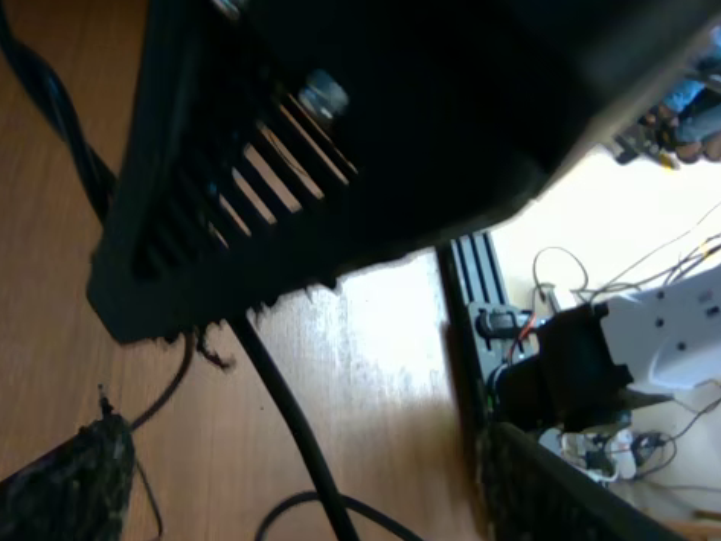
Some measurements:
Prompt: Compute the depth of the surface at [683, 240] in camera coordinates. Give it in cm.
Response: Depth: 252.6 centimeters.

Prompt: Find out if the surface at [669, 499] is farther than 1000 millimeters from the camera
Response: Yes

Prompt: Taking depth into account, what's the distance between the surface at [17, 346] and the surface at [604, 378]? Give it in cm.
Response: approx 42.3 centimeters

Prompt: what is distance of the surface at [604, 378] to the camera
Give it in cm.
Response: I'd say 35.6 centimeters.

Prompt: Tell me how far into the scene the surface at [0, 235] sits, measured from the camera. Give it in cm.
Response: Roughly 37.5 centimeters from the viewpoint.

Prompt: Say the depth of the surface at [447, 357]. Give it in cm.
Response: 50.8 centimeters from the camera.

